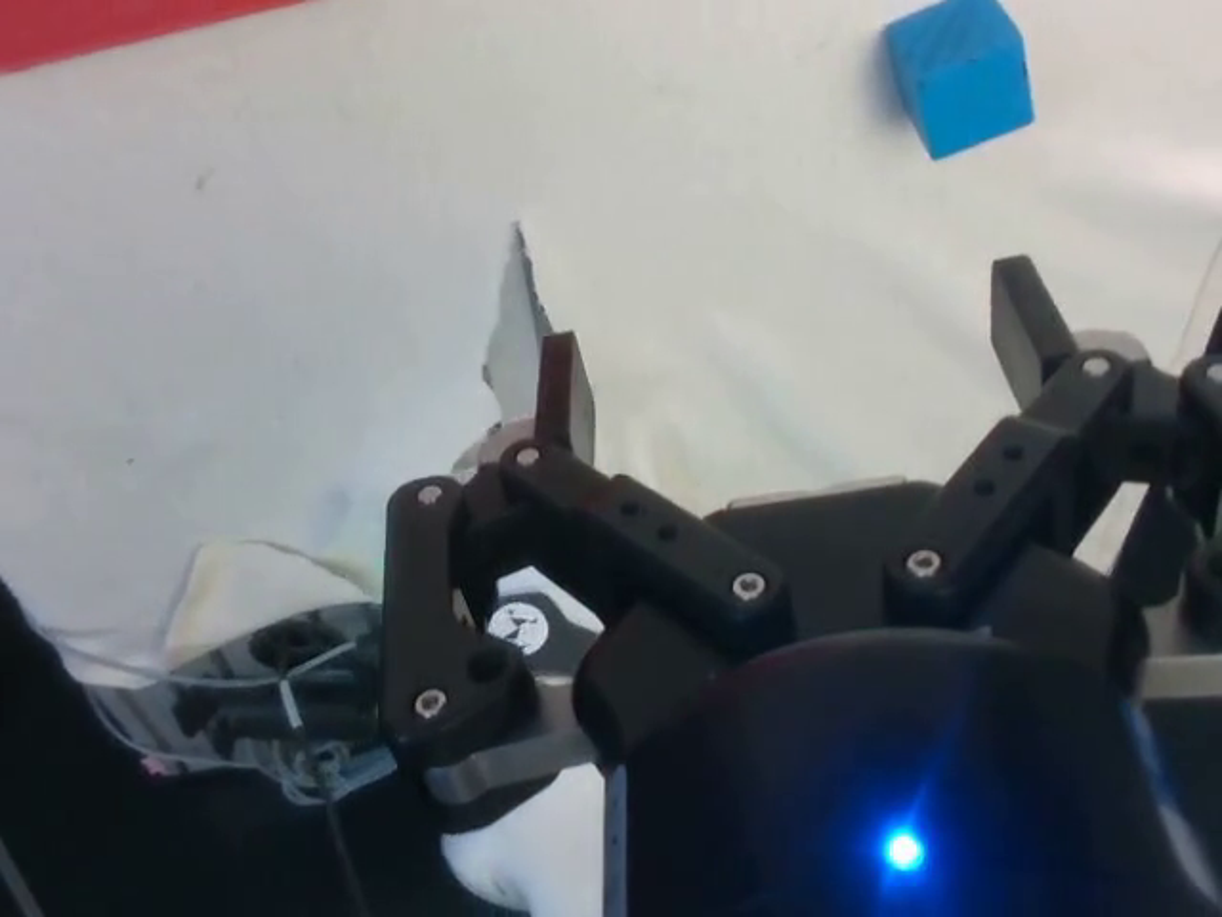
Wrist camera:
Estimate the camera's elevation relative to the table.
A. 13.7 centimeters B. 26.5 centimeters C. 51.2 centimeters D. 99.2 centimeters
C
